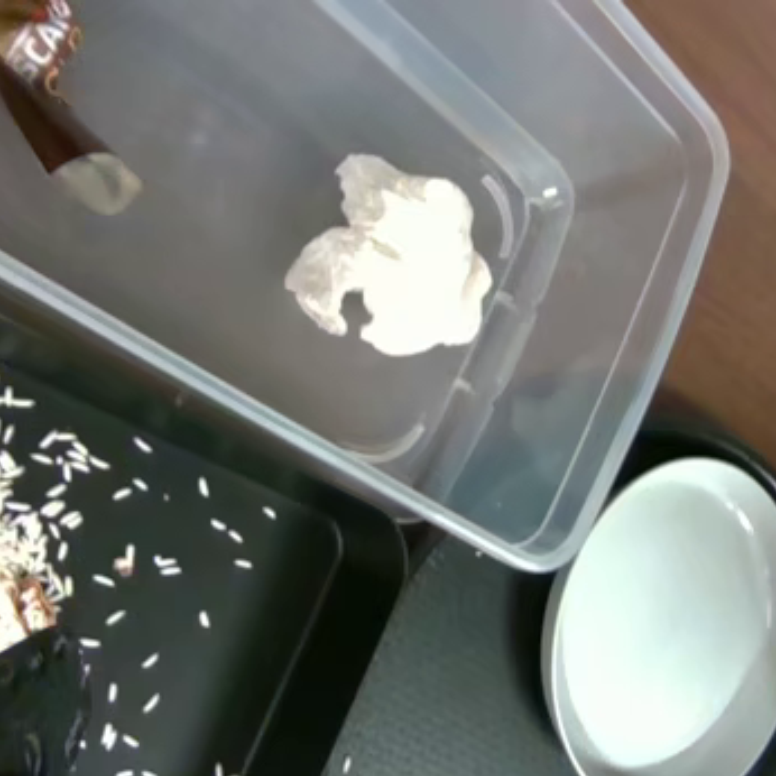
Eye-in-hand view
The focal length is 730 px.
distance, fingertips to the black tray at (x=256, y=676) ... 217 mm
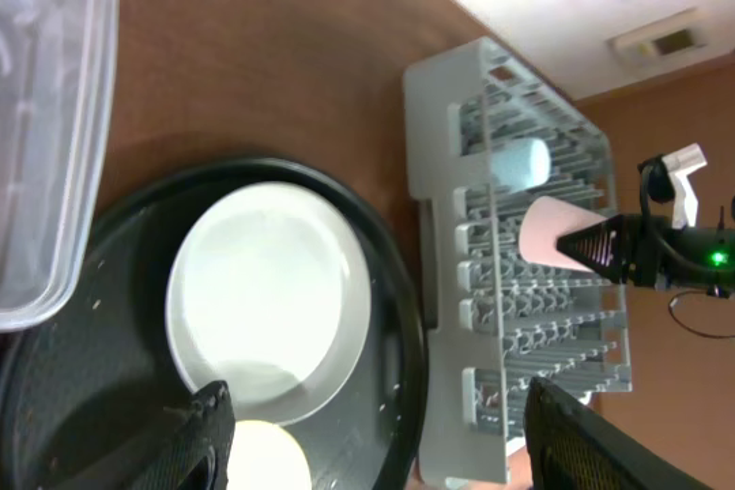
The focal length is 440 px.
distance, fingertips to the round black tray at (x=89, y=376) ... 246 mm
